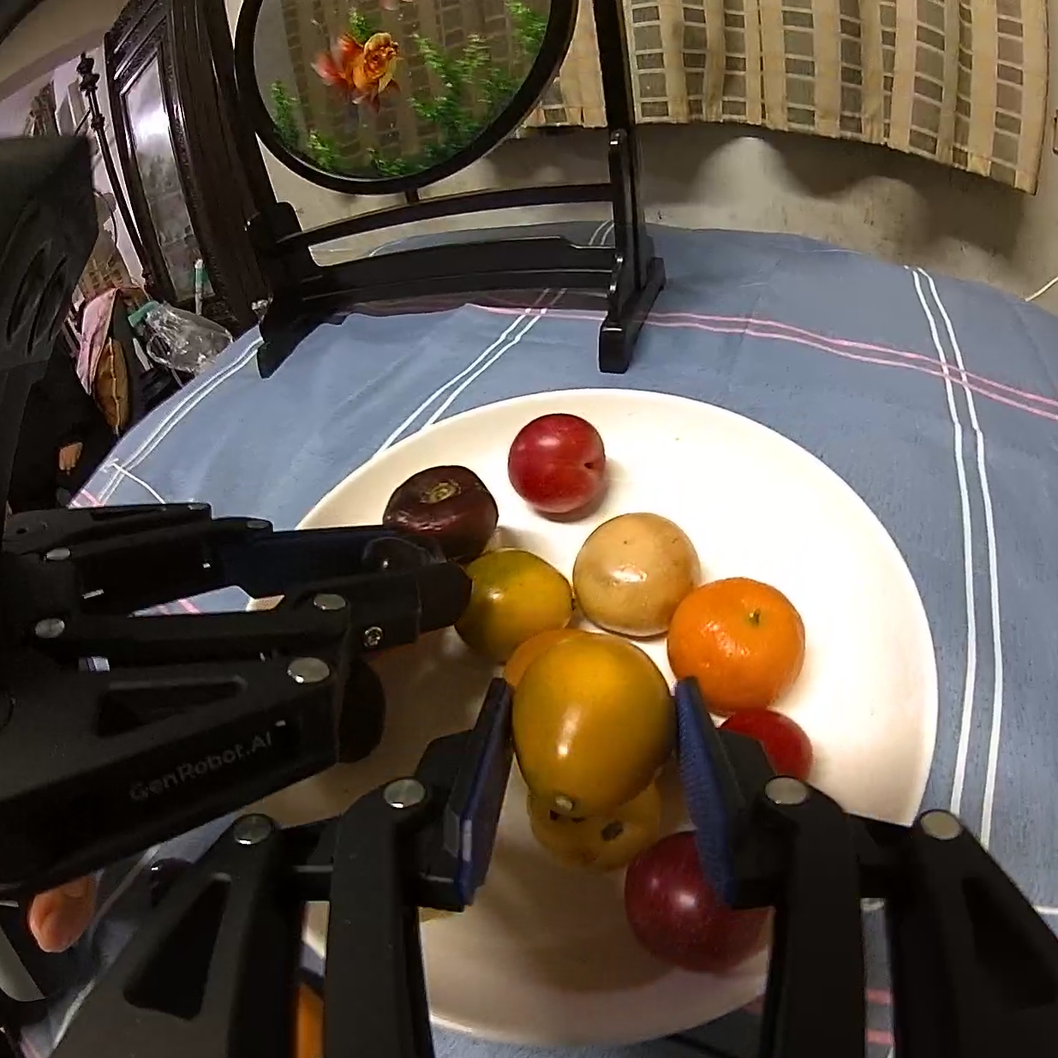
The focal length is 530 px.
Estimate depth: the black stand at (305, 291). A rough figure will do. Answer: 16in.
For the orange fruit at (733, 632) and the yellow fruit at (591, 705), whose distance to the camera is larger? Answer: The orange fruit.
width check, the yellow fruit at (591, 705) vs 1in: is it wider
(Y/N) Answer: Y.
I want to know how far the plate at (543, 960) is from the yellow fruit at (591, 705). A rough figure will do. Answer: 4in.
